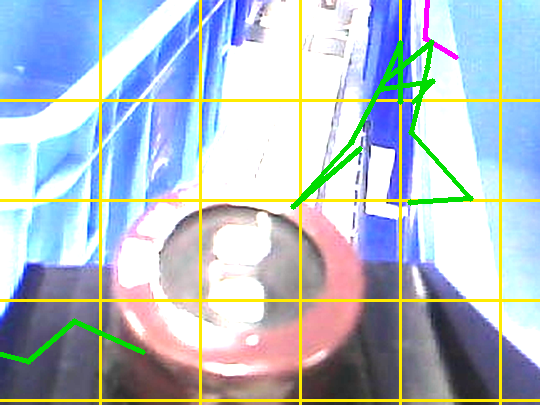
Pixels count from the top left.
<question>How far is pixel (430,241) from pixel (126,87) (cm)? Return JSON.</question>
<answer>{"value_cm": 16.8}</answer>
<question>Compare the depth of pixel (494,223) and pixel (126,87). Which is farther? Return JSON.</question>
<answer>{"value": "pixel (494,223)"}</answer>
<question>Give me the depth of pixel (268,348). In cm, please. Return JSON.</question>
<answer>{"value_cm": 9.4}</answer>
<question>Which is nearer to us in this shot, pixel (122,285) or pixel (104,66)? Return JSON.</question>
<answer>{"value": "pixel (122,285)"}</answer>
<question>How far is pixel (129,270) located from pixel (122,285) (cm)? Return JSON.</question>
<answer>{"value_cm": 0.2}</answer>
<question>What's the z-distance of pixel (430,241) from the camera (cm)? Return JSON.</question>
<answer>{"value_cm": 25.8}</answer>
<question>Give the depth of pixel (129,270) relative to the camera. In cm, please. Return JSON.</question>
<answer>{"value_cm": 9.9}</answer>
